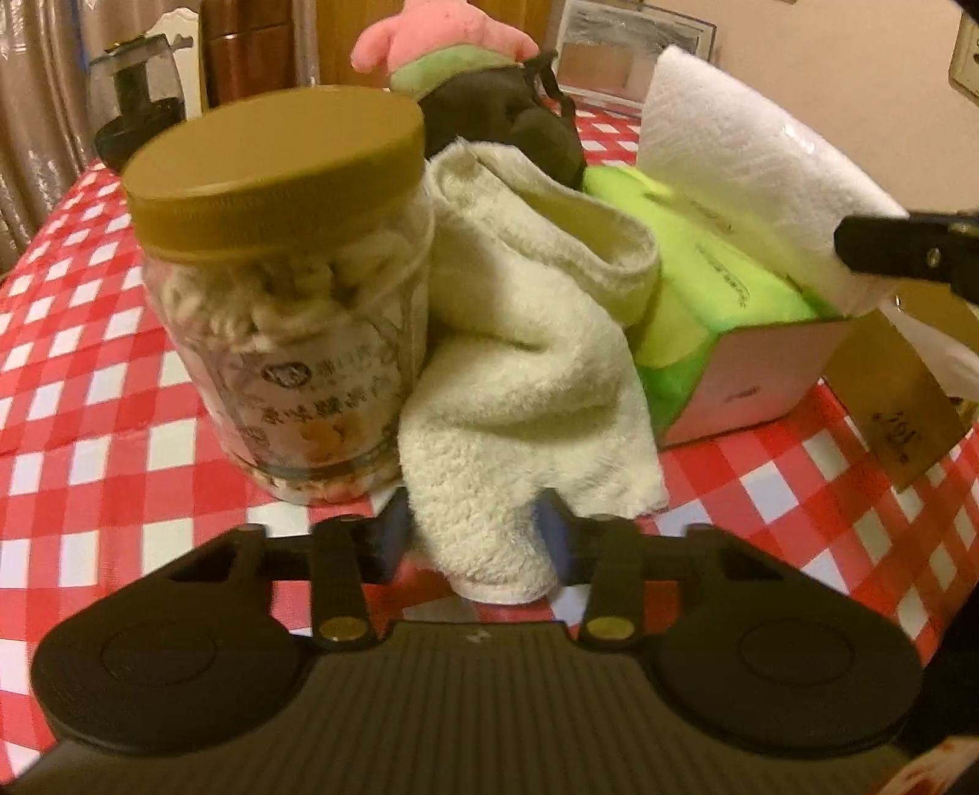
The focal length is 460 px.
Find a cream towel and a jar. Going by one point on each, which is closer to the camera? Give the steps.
Cream towel: pixel (528, 399), depth: about 14.8 cm
Jar: pixel (280, 213), depth: about 8.7 cm
Depths: 8.7 < 14.8
Closer: jar
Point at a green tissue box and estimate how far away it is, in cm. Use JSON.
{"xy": [729, 346], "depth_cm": 14.2}
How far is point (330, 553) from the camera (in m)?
0.085
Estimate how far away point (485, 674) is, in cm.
5.0
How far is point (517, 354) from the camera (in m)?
0.155
